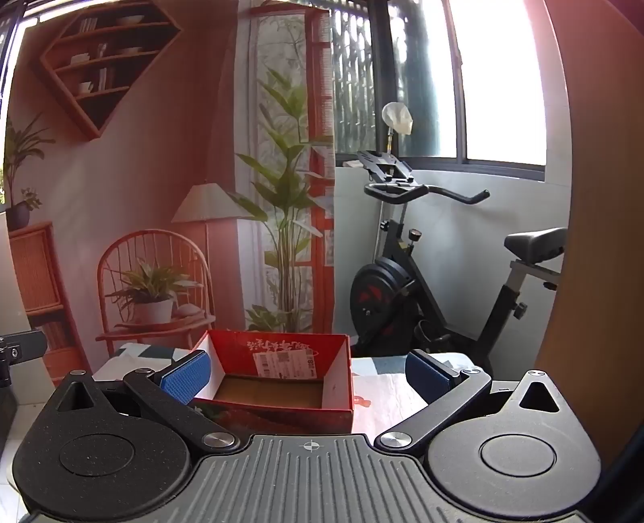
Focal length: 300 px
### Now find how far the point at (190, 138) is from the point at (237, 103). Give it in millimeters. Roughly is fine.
203 millimeters

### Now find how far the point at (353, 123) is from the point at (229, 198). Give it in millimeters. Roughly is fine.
1168 millimeters

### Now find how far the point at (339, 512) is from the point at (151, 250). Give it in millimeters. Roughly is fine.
1025 millimeters

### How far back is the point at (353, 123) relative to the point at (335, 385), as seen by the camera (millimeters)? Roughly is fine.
1182 millimeters

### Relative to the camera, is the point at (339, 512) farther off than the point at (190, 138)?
No

